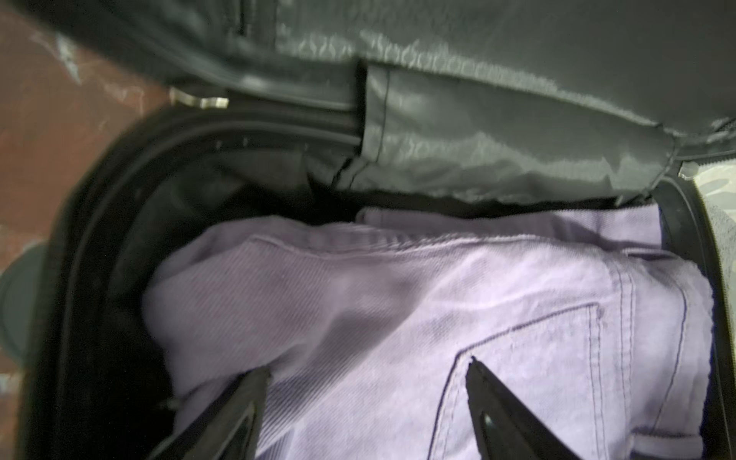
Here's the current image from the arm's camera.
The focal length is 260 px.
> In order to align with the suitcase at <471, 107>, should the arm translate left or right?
Right
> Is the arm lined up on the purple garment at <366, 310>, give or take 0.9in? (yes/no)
Yes
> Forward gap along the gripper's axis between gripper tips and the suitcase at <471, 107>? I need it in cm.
5.4cm
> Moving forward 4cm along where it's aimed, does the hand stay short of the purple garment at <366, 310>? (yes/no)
No
